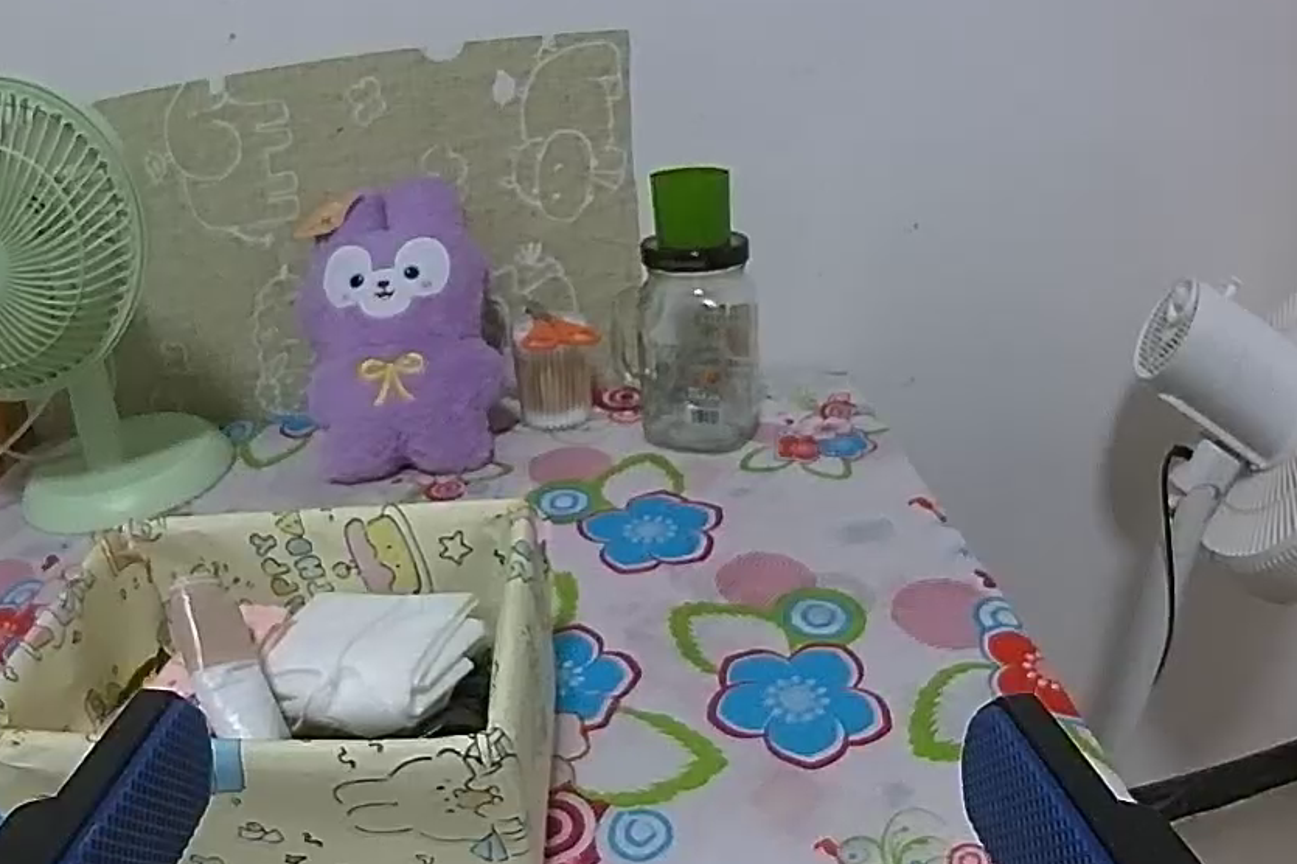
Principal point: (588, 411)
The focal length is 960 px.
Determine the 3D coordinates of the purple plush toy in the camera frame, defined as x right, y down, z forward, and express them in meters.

(-0.118, -0.034, 0.629)

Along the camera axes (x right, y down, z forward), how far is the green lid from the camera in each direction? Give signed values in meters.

(0.067, -0.148, 0.590)

